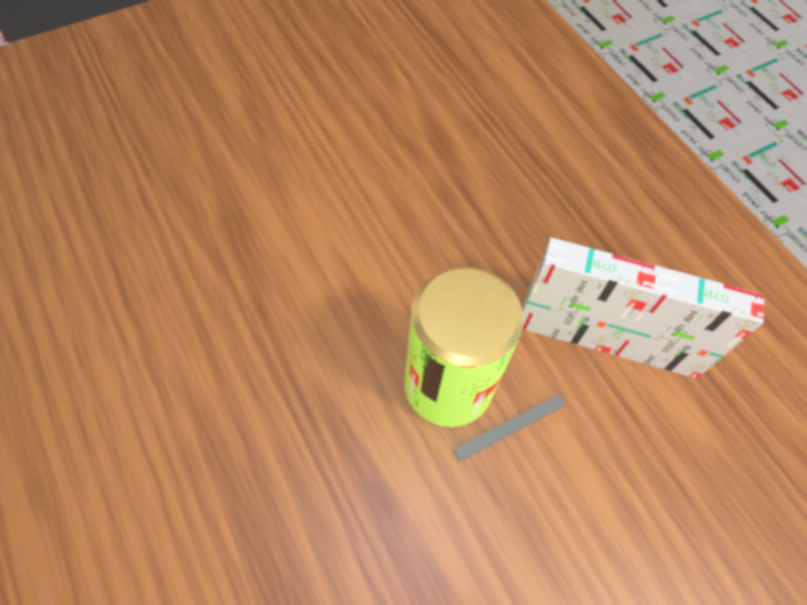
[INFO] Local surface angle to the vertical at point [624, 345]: 0 deg
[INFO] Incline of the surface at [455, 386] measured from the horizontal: 90 deg
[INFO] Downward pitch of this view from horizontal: 62 deg
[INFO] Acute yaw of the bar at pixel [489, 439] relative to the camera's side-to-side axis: 28 deg
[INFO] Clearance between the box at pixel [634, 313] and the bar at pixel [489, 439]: 0.046 m
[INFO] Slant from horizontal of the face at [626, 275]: 0 deg
